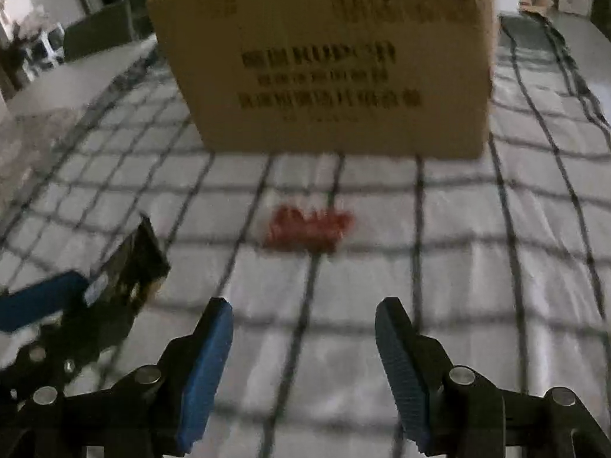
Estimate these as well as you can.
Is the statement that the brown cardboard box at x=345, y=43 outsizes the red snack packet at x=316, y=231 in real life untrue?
No.

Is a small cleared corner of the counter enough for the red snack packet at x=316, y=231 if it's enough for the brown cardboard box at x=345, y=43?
Yes.

